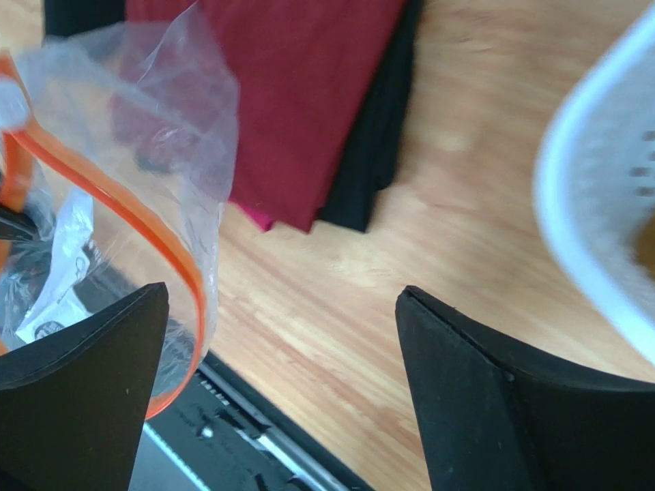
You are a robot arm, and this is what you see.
For the fingers to line up with the white basket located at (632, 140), the hand should shift twenty-one centimetres right.
The camera sees the white basket at a depth of twenty-six centimetres.
